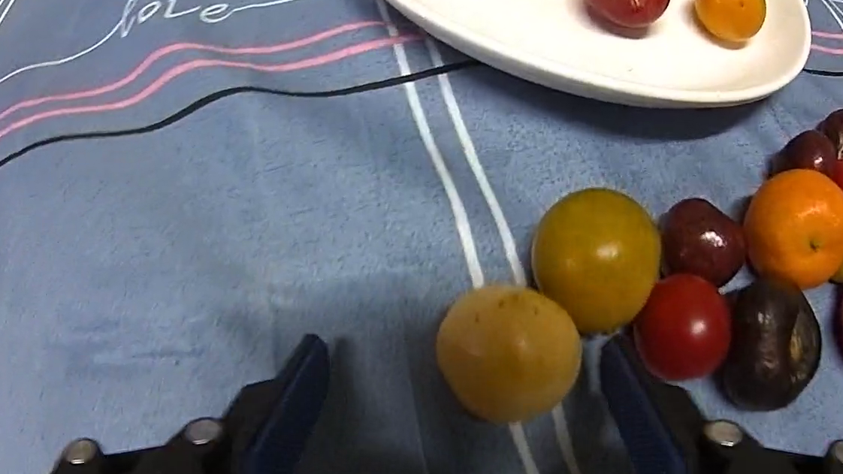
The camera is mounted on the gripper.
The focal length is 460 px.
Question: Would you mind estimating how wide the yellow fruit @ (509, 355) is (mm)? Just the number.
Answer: 35

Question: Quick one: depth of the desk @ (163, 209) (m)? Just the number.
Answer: 0.142

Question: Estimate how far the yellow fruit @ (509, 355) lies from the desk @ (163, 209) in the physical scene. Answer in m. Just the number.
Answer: 0.130

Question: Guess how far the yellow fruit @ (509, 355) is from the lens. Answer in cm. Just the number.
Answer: 10.3

